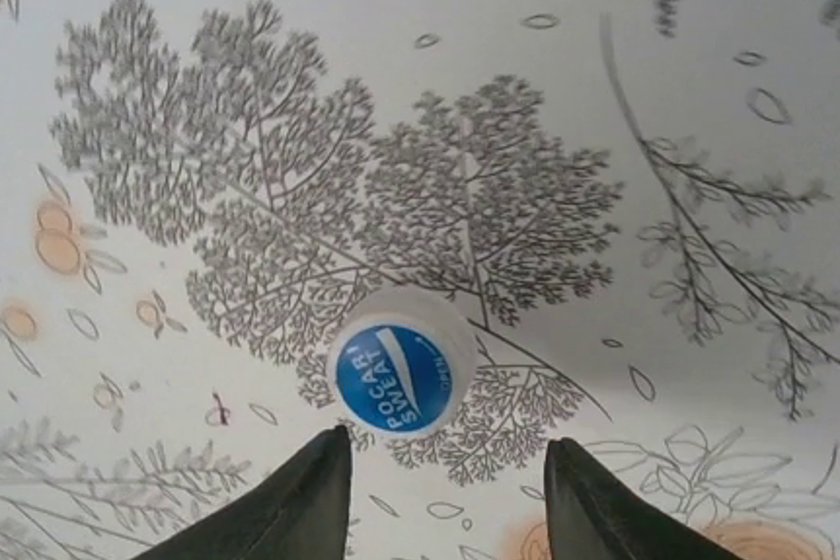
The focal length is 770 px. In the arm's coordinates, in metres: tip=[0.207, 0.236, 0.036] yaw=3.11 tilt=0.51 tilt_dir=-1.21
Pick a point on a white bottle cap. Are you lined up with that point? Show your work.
White bottle cap: at (402, 360)
Spot straight below the gripper: (471, 396)
Gap right in the image ≈ -0.011 m
Gap up in the image ≈ 0.015 m
Image right, in the arm's axes = (cos(yaw), sin(yaw)) = (cos(3.11), sin(3.11)) = (-1.000, 0.032)
Image up, in the arm's axes = (-sin(yaw), cos(yaw)) = (-0.032, -1.000)
Move = gap right × image right + gap up × image up = -0.011 × (-1.000, 0.032) + 0.015 × (-0.032, -1.000) = (0.011, -0.015) m
Goal = tip + move = (0.207, 0.236) + (0.011, -0.015) = (0.218, 0.221) m
Length of the move = √(0.011² + (-0.015)²) = 0.019 m
Lined up (within 0.02 m)? 0.019 < 0.02, so yes
